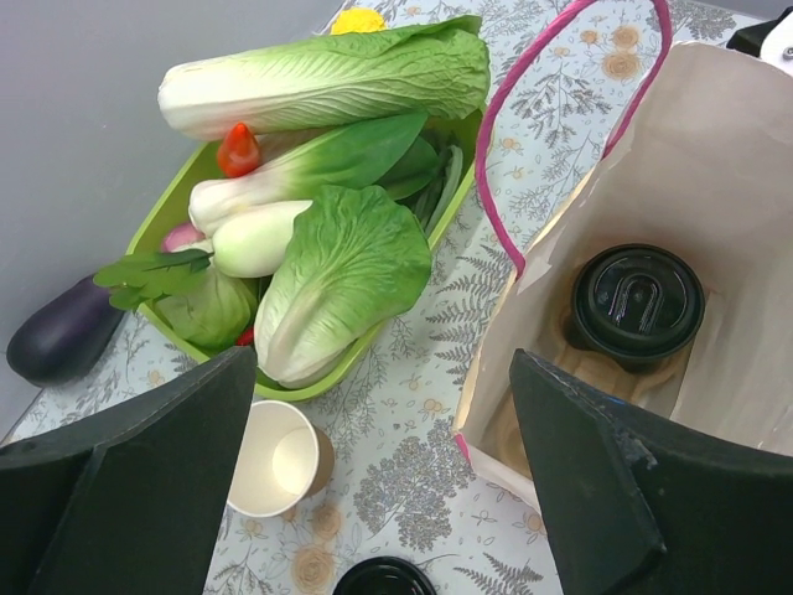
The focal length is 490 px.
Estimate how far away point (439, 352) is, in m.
0.47
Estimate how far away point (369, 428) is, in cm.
46.1
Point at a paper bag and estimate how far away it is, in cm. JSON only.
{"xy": [692, 182], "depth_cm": 29.0}
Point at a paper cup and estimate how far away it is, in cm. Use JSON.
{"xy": [285, 461], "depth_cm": 46.4}
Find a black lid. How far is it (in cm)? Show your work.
Location: (384, 575)
Edge pixels: (345, 575), (425, 575)
Apparent size = 425 - 345 = 80 px
Physical size ≈ 6.5 cm
Distance = focal length × physical size / apparent size = 490 × 6.5 / 80 = 39.8 cm
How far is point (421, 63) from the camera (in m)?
0.41
